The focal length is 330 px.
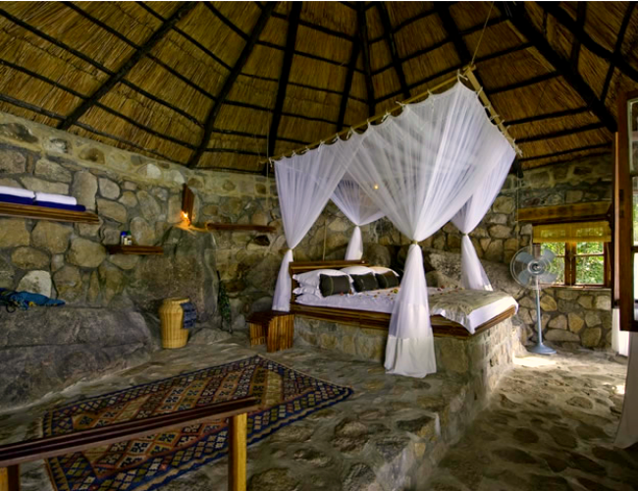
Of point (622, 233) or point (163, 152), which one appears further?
point (163, 152)

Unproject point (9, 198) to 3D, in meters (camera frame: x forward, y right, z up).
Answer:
(3.19, -3.02, 0.45)

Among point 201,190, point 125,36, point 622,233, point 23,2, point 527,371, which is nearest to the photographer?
point 622,233

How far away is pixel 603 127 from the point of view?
436 cm

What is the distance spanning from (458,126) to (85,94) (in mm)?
3948

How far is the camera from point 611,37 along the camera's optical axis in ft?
9.74

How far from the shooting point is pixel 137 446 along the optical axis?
6.82 feet

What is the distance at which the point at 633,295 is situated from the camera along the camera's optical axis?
185cm

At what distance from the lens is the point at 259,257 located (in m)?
5.61

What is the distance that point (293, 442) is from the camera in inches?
83.9

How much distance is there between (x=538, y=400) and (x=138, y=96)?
219 inches

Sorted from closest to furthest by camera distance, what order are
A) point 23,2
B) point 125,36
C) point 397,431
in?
point 397,431, point 23,2, point 125,36

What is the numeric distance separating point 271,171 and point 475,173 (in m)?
3.55

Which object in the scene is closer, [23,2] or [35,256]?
[23,2]

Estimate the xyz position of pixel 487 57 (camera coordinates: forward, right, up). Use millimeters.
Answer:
(3951, 2031, 2268)

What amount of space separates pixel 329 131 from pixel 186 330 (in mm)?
3703

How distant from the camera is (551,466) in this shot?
2.31m

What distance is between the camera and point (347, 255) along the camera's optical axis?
18.8ft

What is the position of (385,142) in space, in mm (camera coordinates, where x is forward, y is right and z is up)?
(3402, 689, 1066)

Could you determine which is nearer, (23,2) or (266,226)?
(23,2)

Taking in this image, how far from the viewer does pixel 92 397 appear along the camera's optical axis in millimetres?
2770

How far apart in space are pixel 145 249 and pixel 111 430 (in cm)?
338

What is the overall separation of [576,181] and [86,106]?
6708mm
